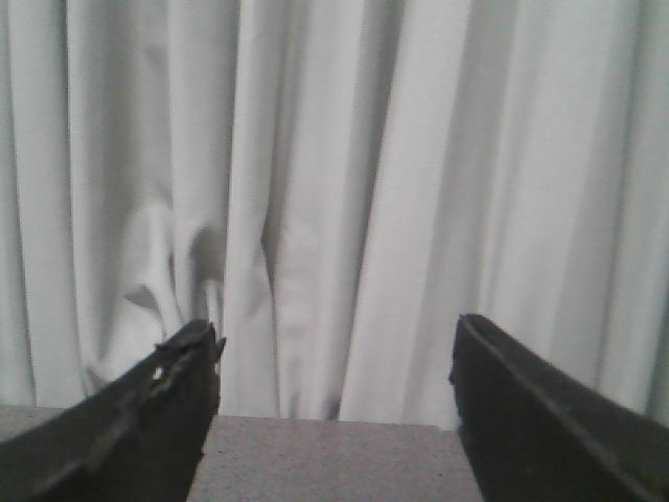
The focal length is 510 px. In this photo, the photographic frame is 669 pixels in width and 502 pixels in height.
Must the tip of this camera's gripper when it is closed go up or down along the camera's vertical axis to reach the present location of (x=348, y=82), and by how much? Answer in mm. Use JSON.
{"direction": "up", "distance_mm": 205}

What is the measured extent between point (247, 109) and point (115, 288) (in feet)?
0.96

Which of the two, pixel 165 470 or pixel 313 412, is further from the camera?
pixel 313 412

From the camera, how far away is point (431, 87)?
0.59m

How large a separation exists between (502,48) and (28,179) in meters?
0.58

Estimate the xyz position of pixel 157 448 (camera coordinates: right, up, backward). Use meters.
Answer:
(-0.025, -0.031, -0.074)

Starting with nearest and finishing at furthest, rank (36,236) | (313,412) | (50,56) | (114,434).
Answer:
(114,434), (50,56), (36,236), (313,412)

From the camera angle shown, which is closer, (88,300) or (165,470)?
(165,470)

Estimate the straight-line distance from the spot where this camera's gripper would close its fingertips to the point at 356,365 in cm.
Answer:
57.1

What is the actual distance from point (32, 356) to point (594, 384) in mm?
725

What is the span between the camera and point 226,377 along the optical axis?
66.9cm

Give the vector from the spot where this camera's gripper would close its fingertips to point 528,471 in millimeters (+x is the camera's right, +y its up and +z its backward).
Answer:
(30, -3, 38)

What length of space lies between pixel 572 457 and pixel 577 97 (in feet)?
1.99

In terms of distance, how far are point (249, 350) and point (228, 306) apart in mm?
65

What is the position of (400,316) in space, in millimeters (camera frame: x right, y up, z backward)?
(83, -109, -649)

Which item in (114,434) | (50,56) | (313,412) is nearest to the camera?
(114,434)

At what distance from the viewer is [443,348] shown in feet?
2.20

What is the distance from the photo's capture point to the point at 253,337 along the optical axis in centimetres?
66.2

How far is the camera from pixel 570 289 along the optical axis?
2.079 feet

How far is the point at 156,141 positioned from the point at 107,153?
0.201 ft

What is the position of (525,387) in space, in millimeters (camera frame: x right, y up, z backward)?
(31, -26, -85)

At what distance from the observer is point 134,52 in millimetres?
635

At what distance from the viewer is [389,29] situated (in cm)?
61.4

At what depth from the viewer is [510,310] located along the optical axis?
0.66 metres

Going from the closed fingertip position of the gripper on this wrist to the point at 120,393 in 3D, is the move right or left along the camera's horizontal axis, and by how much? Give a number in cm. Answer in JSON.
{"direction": "left", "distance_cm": 3.0}

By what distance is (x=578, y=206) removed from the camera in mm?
611

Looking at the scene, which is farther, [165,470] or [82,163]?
[82,163]
